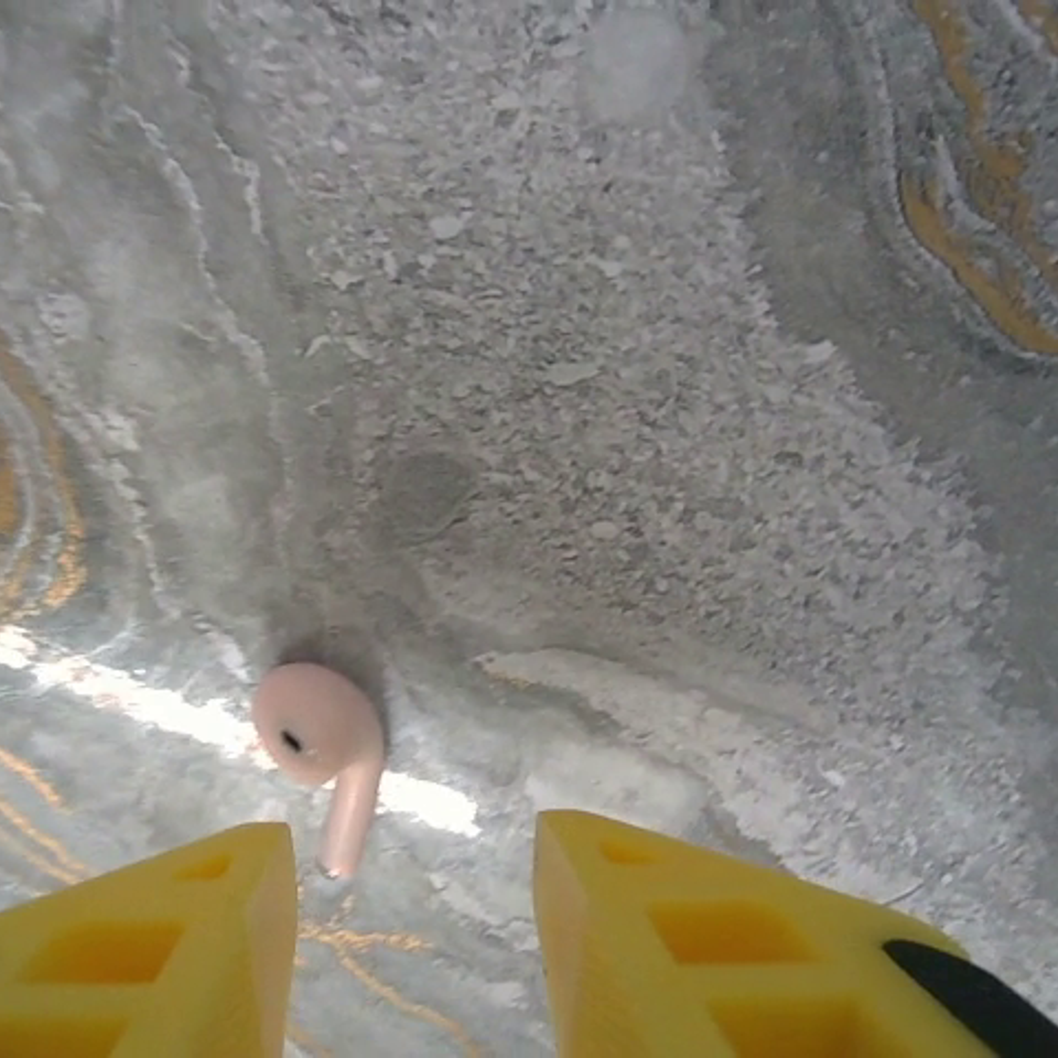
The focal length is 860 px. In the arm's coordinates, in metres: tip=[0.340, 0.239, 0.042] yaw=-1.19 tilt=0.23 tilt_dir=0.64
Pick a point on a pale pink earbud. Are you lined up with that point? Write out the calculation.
Pale pink earbud: pixel (320, 728)
Going straight down, the gripper lands at: (424, 741)
Offset right in the picture: about -0.013 m
Offset up in the picture: about 0.006 m
Picture right, in the arm's axes = (cos(yaw), sin(yaw)) = (cos(-1.19), sin(-1.19)) = (0.372, -0.928)
Picture up, in the arm's axes = (-sin(yaw), cos(yaw)) = (0.928, 0.372)
Move = offset right * picture right + offset up * picture up = -0.013 * (0.372, -0.928) + 0.006 * (0.928, 0.372) = (0.001, 0.014) m
Goal = tip + move = (0.340, 0.239) + (0.001, 0.014) = (0.341, 0.253) m
Length of the move = sqrt(0.001^2 + 0.014^2) = 0.014 m
Lined up (within 0.02 m)? 0.014 < 0.02, so yes
